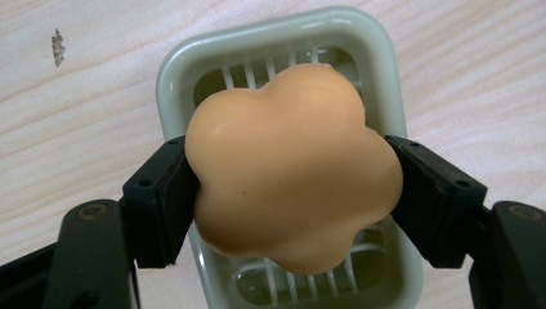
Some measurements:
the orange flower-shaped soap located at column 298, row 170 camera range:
7 cm.
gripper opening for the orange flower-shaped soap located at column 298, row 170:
6 cm.
